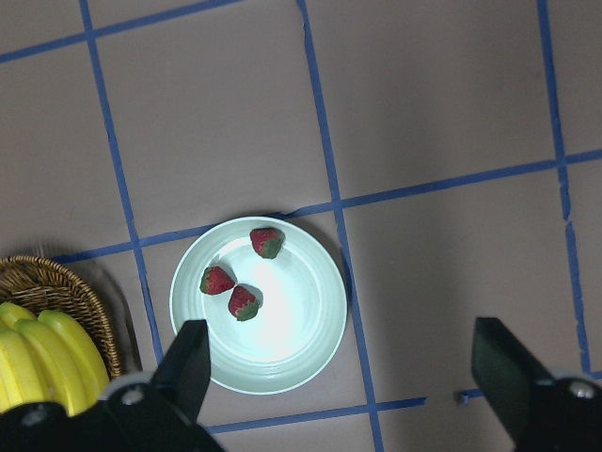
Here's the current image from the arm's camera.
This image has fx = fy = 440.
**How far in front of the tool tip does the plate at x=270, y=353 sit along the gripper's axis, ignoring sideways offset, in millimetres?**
313

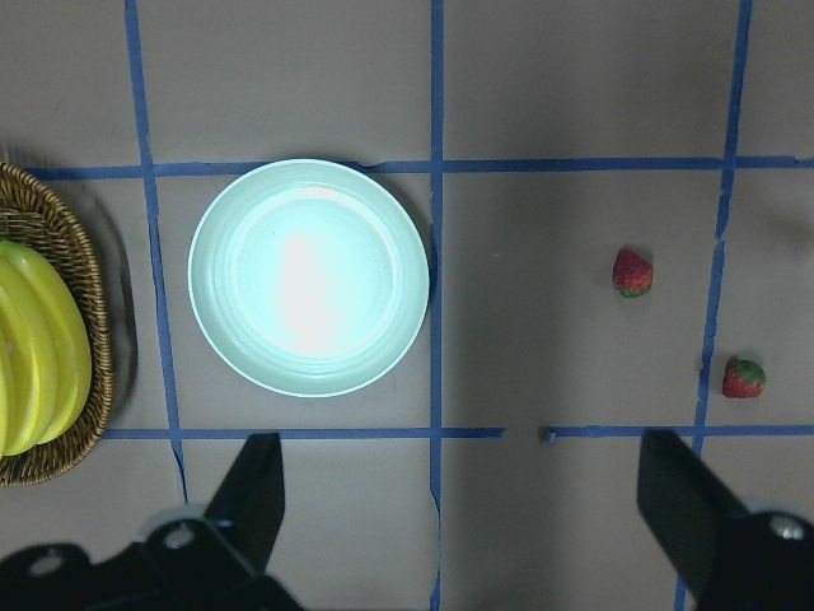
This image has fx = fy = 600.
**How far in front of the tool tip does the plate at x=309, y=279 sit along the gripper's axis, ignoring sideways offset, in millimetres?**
343

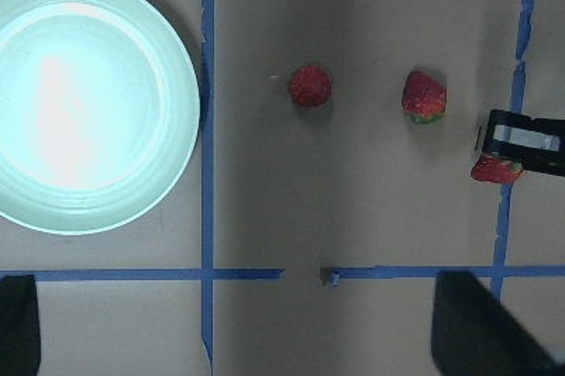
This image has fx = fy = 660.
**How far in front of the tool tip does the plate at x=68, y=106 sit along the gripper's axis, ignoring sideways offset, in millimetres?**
345

